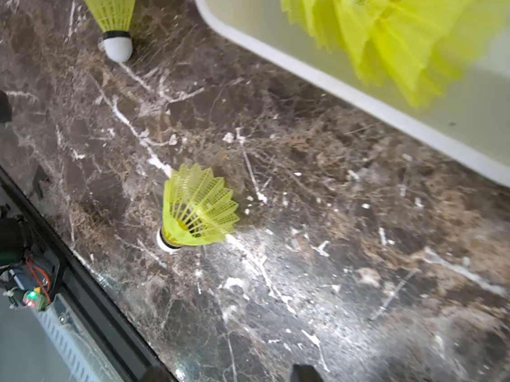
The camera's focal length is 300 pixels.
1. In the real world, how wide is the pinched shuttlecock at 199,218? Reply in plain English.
Measured across, the pinched shuttlecock at 199,218 comes to 2.5in.
